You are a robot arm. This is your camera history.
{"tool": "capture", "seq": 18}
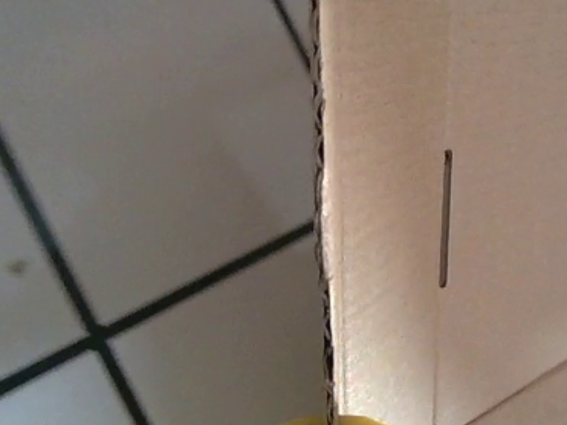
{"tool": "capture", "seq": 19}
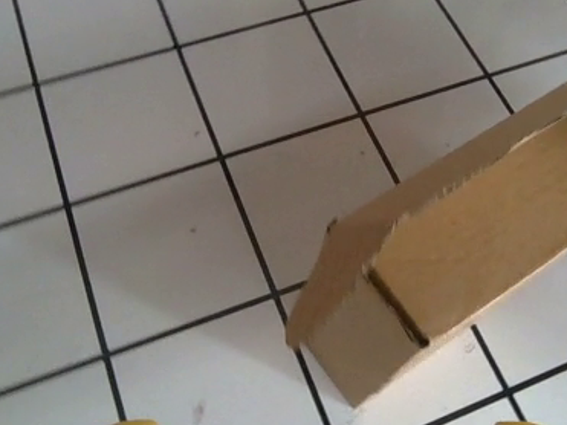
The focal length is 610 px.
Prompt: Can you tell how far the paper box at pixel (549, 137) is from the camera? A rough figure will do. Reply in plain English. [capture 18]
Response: Measured from the camera, the paper box at pixel (549, 137) is 0.20 metres away.

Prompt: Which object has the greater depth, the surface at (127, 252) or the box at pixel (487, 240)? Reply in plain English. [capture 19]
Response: Measured from the camera, the farther of the surface at (127, 252) and the box at pixel (487, 240) is the surface at (127, 252).

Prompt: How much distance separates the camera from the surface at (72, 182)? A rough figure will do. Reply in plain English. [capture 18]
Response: From the look of it, the surface at (72, 182) is 0.16 metres from the camera.

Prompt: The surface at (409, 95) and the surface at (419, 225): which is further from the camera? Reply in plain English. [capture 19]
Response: Of the surface at (409, 95) and the surface at (419, 225), the one with the larger depth is the surface at (409, 95).

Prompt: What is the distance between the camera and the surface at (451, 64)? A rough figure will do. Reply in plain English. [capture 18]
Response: Looking through the camera, the surface at (451, 64) is about 0.17 metres away.

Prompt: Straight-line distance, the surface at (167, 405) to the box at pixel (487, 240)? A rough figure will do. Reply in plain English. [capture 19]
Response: The vector from the surface at (167, 405) to the box at pixel (487, 240) has a length of 0.20 metres.

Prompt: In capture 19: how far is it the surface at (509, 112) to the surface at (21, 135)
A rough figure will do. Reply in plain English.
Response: Measured point to point, the surface at (509, 112) and the surface at (21, 135) are 0.33 metres apart.

